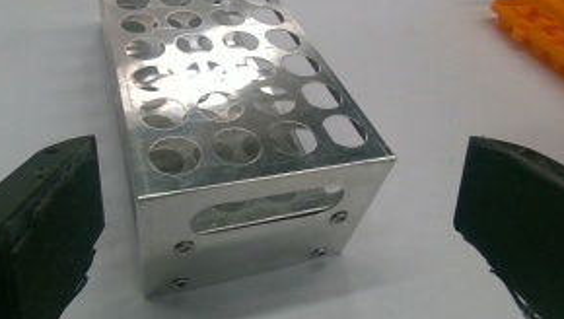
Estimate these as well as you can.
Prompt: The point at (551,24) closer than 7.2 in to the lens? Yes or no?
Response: No

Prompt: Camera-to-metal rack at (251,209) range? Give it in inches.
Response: 6.6 in

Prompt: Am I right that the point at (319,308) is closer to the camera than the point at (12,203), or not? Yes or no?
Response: No

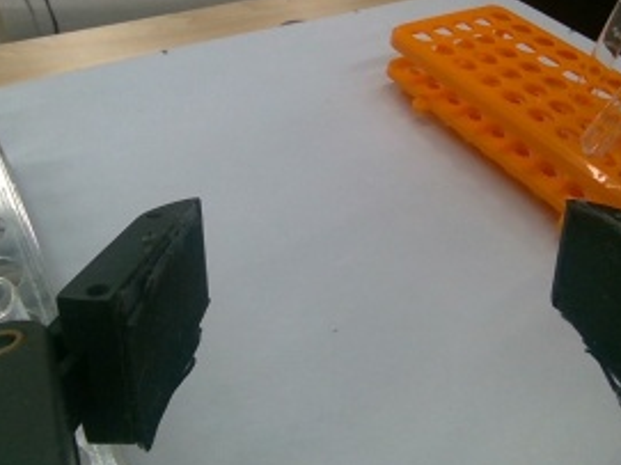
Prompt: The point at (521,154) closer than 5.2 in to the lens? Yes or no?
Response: No

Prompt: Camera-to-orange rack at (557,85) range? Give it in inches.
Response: 13.3 in

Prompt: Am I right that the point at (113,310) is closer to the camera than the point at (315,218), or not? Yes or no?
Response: Yes

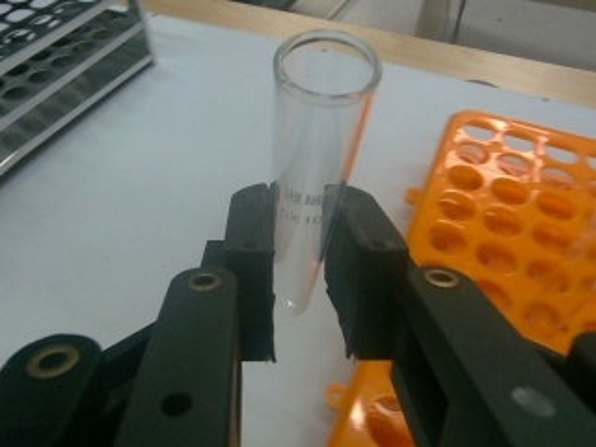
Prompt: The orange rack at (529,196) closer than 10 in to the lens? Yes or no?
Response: Yes

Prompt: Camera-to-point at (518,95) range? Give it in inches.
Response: 13.8 in

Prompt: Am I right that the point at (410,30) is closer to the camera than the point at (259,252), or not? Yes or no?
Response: No

